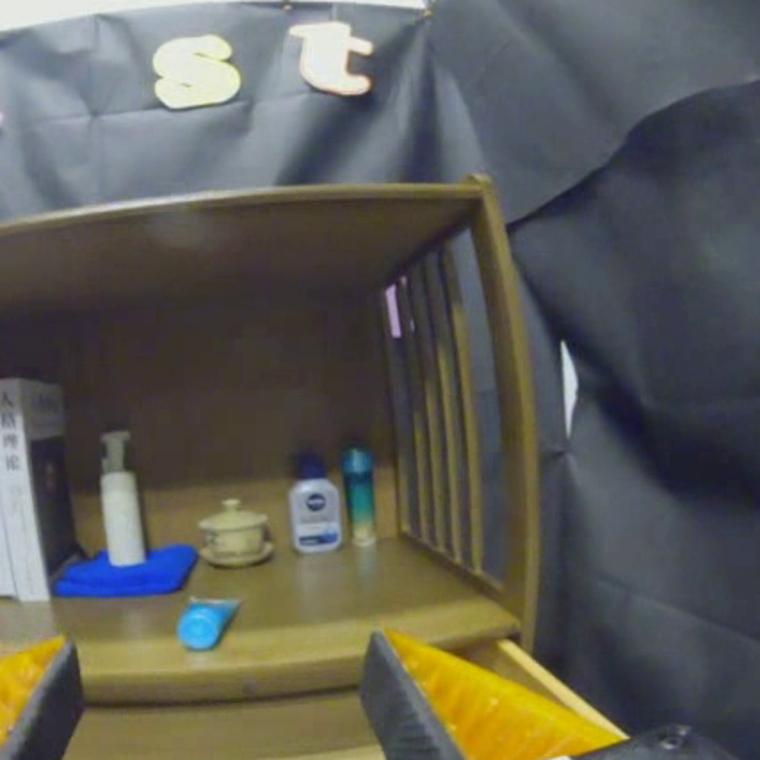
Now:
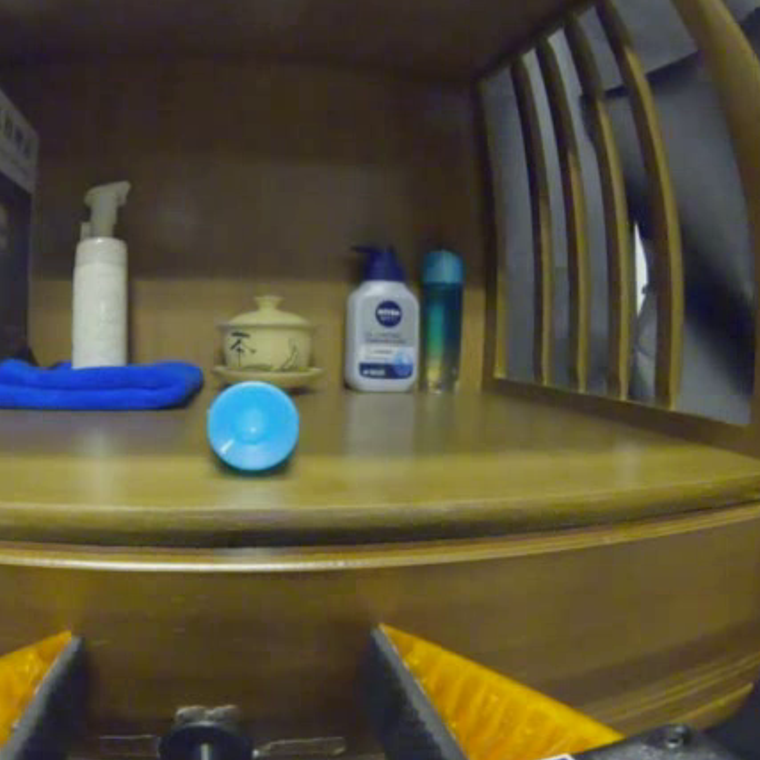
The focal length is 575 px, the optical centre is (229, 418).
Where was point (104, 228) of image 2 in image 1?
[117, 463]
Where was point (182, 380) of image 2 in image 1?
[178, 572]
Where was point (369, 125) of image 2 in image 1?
[296, 349]
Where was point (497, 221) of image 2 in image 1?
[394, 413]
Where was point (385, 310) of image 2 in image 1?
[313, 500]
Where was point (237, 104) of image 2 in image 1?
[196, 347]
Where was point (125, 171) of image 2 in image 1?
[126, 416]
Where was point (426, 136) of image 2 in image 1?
[341, 349]
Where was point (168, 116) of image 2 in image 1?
[148, 363]
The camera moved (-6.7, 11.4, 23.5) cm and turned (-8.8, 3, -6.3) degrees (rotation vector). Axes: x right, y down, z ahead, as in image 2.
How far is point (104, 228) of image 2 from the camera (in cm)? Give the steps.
In image 1: (117, 463)
Lens distortion: too large to triangulate
Estimated depth ≈ 43.7 cm
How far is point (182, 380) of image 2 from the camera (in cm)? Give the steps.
In image 1: (178, 572)
Lens distortion: too large to triangulate
Estimated depth ≈ 37.8 cm
